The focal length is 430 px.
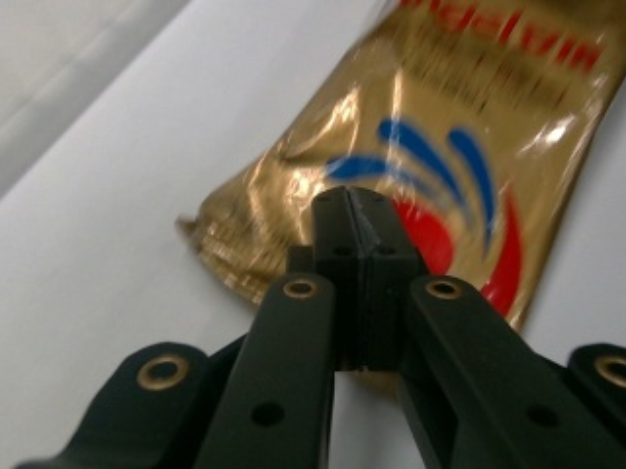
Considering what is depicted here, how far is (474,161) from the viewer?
131mm

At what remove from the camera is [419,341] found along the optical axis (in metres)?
0.071

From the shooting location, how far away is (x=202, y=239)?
0.129 metres

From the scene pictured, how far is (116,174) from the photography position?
148 millimetres

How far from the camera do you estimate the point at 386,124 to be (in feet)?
0.427

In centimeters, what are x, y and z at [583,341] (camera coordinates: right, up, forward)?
(7.5, -2.9, 11.5)

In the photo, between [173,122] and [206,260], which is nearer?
[206,260]

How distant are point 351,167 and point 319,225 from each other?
1.38 inches

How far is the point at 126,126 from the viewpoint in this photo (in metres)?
0.159

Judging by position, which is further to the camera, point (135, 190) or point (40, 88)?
point (40, 88)

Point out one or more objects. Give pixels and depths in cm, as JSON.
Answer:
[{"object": "packet", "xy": [450, 147], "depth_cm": 13.2}]

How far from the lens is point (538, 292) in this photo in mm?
123

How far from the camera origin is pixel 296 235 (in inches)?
4.45

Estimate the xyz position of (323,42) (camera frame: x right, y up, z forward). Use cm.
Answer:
(0.5, 8.0, 17.6)

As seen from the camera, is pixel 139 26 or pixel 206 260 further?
pixel 139 26

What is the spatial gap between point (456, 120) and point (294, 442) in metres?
0.120

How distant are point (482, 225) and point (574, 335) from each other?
41 mm

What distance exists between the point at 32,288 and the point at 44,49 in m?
0.095
